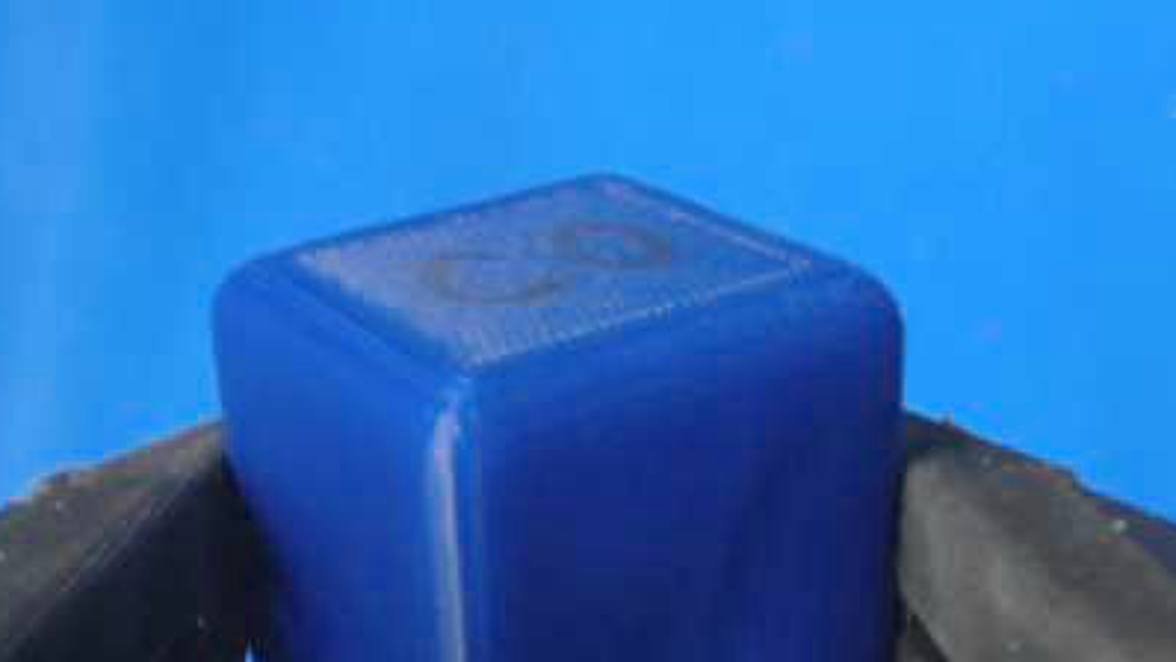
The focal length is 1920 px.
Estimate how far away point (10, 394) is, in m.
0.341
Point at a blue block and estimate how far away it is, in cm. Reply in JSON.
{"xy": [565, 533], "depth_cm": 12.0}
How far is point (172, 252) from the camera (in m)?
0.353
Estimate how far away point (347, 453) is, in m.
0.125
